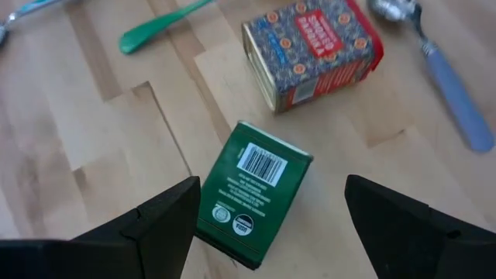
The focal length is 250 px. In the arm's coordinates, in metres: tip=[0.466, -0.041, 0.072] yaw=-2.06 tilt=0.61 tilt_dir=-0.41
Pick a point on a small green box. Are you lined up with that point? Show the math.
Small green box: pixel (252, 194)
Spot straight below the gripper: (271, 193)
Error right in the picture ≈ -0.012 m
Error up in the picture ≈ -0.001 m
Picture right, in the arm's axes = (cos(yaw), sin(yaw)) = (cos(-2.06), sin(-2.06)) = (-0.470, -0.883)
Picture up, in the arm's axes = (-sin(yaw), cos(yaw)) = (0.883, -0.470)
Move = error right × picture right + error up × picture up = -0.012 × (-0.470, -0.883) + (-0.001) × (0.883, -0.470) = (0.005, 0.011) m
Goal = tip + move = (0.466, -0.041) + (0.005, 0.011) = (0.471, -0.030) m
Distance to move = √(0.005² + 0.011²) = 0.012 m
Lined up (within 0.02 m)? 0.012 < 0.02, so yes
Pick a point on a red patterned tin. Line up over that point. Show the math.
Red patterned tin: pixel (310, 49)
Spot straight below the gripper: (271, 193)
Error right in the picture ≈ 0.030 m
Error up in the picture ≈ 0.097 m
Picture right, in the arm's axes = (cos(yaw), sin(yaw)) = (cos(-2.06), sin(-2.06)) = (-0.470, -0.883)
Picture up, in the arm's axes = (-sin(yaw), cos(yaw)) = (0.883, -0.470)
Move = error right × picture right + error up × picture up = 0.030 × (-0.470, -0.883) + 0.097 × (0.883, -0.470) = (0.072, -0.072) m
Goal = tip + move = (0.466, -0.041) + (0.072, -0.072) = (0.538, -0.113) m
Distance to move = √(0.072² + (-0.072)²) = 0.102 m
Lined up before moving (within 0.02 m)? 0.102 ≥ 0.02, so no
